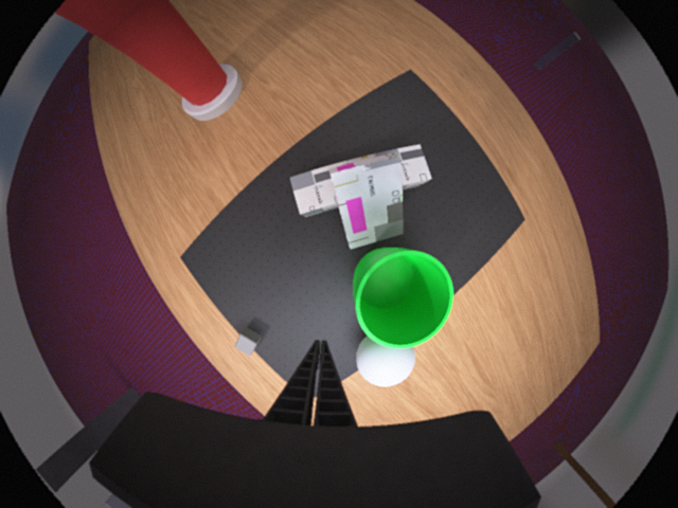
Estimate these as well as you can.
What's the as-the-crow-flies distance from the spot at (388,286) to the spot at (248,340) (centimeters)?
18 centimeters
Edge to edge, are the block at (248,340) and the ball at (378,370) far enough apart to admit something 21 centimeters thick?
no
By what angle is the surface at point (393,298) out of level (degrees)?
1 deg
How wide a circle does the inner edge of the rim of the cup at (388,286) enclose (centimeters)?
8 centimeters
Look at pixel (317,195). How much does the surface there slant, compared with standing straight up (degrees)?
90 deg
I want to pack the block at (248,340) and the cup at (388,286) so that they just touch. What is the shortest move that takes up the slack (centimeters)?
13 centimeters
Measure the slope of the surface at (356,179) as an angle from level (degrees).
43 deg
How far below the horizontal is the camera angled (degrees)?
85 deg
